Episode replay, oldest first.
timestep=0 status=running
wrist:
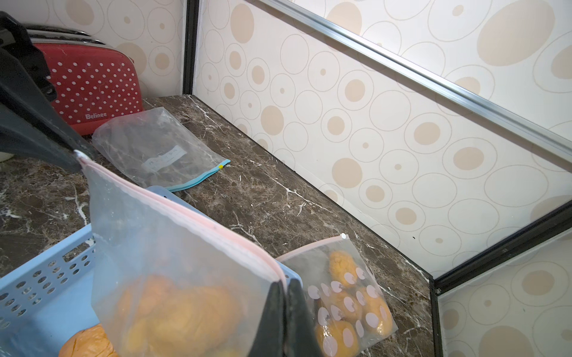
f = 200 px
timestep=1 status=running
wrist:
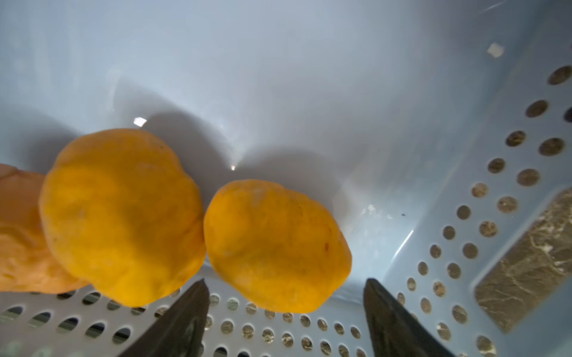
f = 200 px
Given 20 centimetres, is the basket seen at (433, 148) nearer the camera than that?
Yes.
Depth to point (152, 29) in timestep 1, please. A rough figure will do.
Roughly 10 centimetres.
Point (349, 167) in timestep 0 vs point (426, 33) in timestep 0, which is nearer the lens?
Point (426, 33) in timestep 0.
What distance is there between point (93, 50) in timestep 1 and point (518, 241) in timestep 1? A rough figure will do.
Roughly 24 centimetres.
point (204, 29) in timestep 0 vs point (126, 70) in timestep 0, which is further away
Point (204, 29) in timestep 0.
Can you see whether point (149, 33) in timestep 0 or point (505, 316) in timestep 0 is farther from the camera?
Point (149, 33) in timestep 0.
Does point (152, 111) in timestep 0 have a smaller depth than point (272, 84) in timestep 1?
No.
